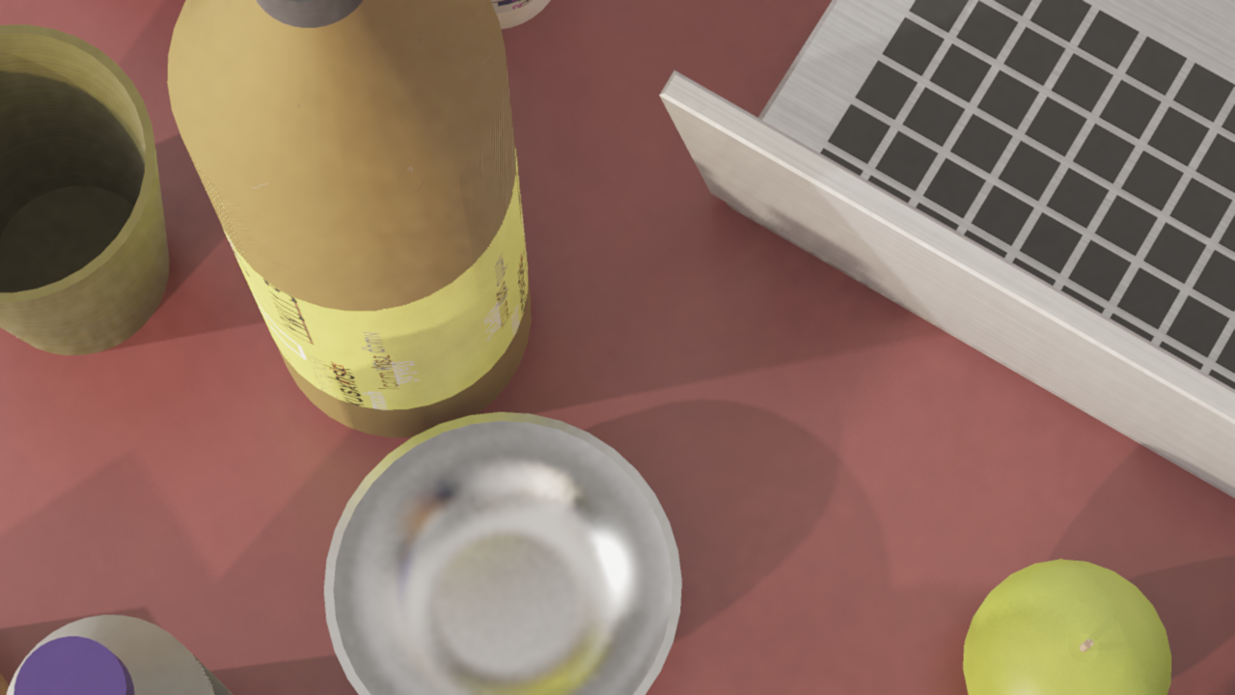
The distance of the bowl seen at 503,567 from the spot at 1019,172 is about 22.4 cm.
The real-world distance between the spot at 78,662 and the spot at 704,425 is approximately 26.8 cm.
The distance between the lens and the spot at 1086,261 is 90.2 cm.
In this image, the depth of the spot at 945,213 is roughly 90.7 cm.
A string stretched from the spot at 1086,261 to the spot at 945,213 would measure 5.1 cm.
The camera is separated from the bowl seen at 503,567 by 88.2 cm.
